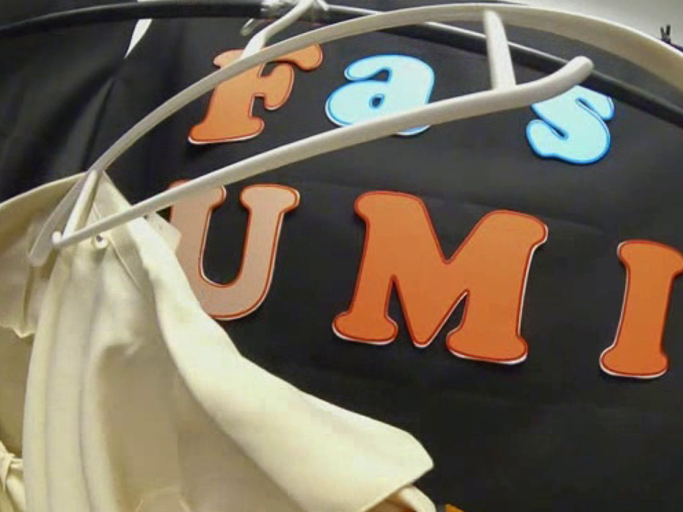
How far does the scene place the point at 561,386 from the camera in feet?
2.434

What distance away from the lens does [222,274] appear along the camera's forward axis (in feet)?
3.119

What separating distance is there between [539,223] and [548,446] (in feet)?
1.702

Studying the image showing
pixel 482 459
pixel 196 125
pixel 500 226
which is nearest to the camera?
pixel 482 459

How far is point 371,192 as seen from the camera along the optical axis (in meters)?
0.927

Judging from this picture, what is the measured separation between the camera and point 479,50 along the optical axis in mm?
300

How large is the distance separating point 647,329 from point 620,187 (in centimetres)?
36.4

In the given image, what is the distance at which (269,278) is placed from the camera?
3.043ft

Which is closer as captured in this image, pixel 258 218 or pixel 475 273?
pixel 475 273

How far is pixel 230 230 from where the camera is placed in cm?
97.1

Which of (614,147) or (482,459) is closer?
(482,459)

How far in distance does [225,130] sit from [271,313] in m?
0.521

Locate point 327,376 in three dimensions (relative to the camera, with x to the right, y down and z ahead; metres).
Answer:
(-0.034, 0.267, 0.839)

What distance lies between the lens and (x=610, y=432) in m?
0.692

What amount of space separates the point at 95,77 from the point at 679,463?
1.796 m

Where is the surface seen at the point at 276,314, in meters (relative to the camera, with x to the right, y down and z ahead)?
(-0.138, 0.134, 0.898)

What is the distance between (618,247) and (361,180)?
57.6 centimetres

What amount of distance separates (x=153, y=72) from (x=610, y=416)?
1496mm

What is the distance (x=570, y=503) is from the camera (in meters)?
0.662

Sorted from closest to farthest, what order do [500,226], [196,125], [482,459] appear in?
1. [482,459]
2. [500,226]
3. [196,125]

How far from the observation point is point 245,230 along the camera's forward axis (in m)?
0.964

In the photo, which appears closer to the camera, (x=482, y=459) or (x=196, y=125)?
(x=482, y=459)

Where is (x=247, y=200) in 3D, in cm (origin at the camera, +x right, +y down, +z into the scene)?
(-21.7, -14.5, 98.1)
